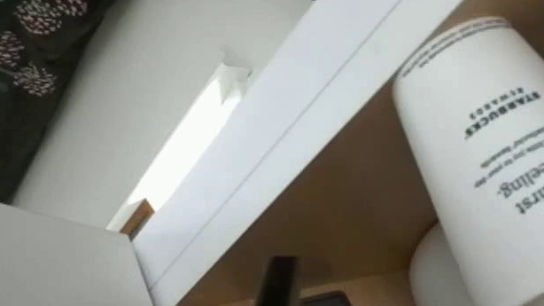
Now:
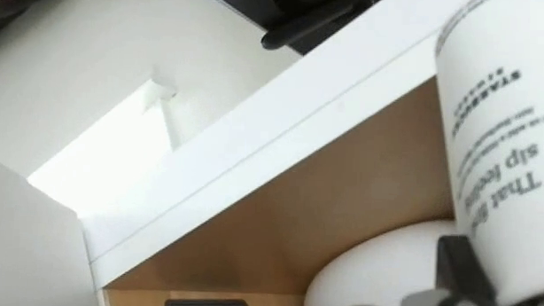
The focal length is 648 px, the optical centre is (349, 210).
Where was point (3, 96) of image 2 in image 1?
[99, 112]
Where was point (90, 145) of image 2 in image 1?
[182, 144]
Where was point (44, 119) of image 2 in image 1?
[139, 127]
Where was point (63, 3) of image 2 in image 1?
[130, 6]
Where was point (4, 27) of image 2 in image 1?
[87, 45]
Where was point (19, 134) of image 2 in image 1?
[121, 146]
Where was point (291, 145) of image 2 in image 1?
[327, 113]
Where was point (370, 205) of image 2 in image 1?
hidden
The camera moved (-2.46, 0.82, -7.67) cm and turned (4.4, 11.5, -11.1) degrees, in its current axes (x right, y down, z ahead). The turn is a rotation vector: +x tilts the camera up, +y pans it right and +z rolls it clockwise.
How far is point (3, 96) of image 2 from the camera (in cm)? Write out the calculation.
Match in image 1: (99, 112)
Lens distortion: small
Without the rotation = (99, 112) rotated by (-4.4, -11.5, 11.1) degrees = (-38, 91)
Shift in x = -38 − 3 = -41 px
Pixels from centre = -38 − 349 = -387 px
Depth = (focal length × move right − pixels from centre × move ahead) / shift = (648 × (-2.46) − (-387) × (-7.67)) / (-41) = (-1594.08 − 2968.29) / (-41) = -4562.37 / (-41) = 111.3 cm
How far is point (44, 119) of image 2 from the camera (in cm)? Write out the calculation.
Match in image 1: (139, 127)
Lens distortion: small
Without the rotation = (139, 127) rotated by (-4.4, -11.5, 11.1) degrees = (4, 117)
Shift in x = 4 − 44 = -40 px
Pixels from centre = 4 − 349 = -345 px
Depth = (focal length × move right − pixels from centre × move ahead) / shift = (648 × (-2.46) − (-345) × (-7.67)) / (-40) = (-1594.08 − 2646.15) / (-40) = -4240.23 / (-40) = 106.0 cm
